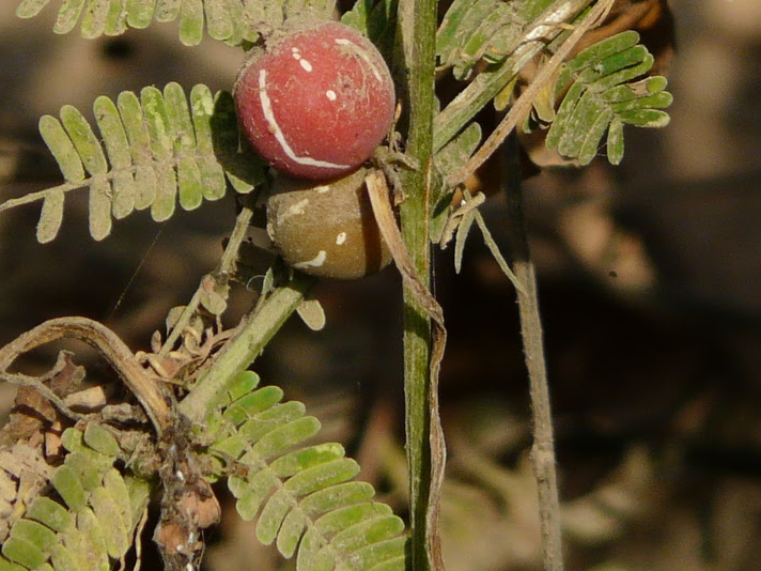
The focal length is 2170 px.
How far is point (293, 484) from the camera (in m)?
0.243
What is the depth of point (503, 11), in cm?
24.7
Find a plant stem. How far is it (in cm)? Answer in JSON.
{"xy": [547, 494], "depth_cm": 26.5}
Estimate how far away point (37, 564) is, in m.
0.240
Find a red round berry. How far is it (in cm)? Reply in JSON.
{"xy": [315, 102], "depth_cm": 22.9}
